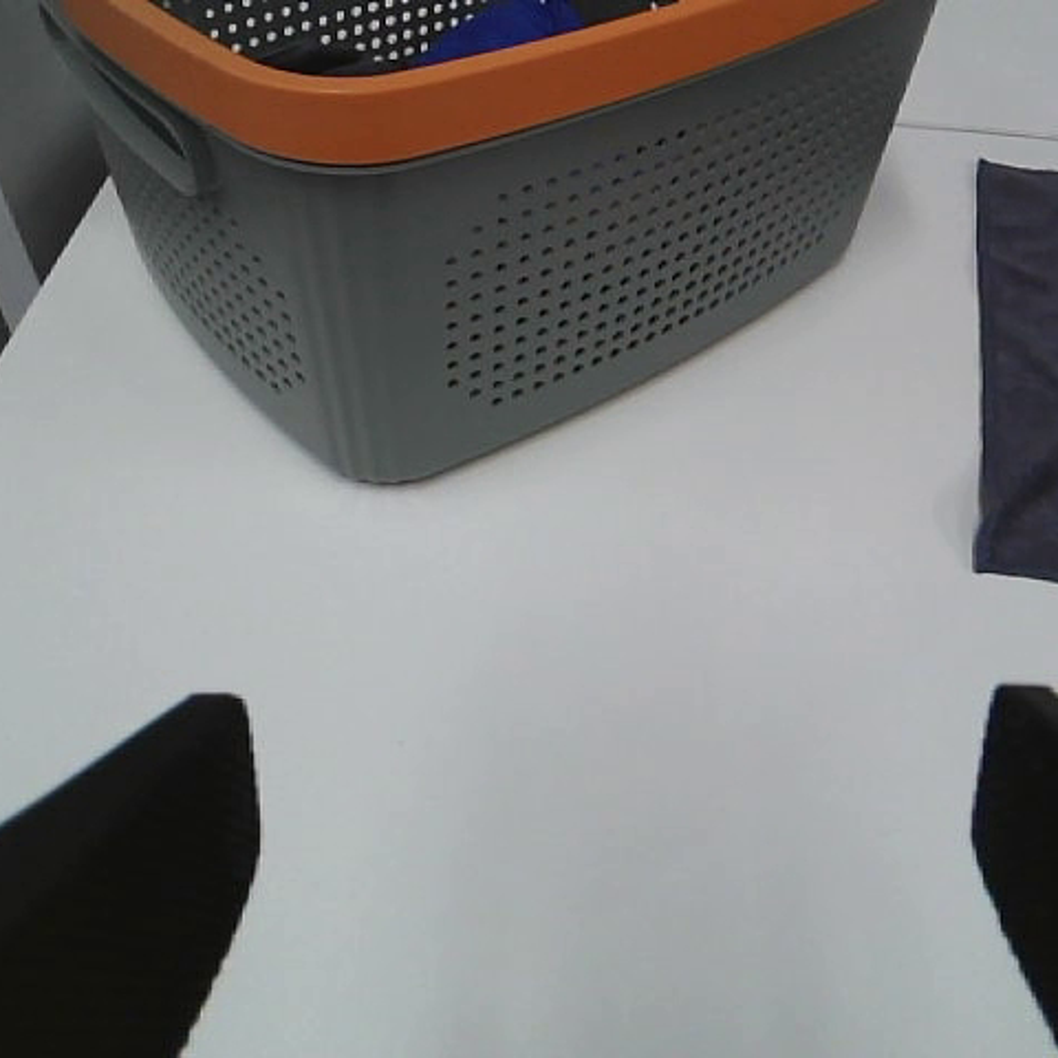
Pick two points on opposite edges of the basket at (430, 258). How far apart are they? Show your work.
Physical size ≈ 34.9 cm
Edges: (137, 241), (847, 241)
Size in the image = 847 − 137 = 710 px
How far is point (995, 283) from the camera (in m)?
0.60
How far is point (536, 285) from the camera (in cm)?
41.8
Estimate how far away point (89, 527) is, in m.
0.44
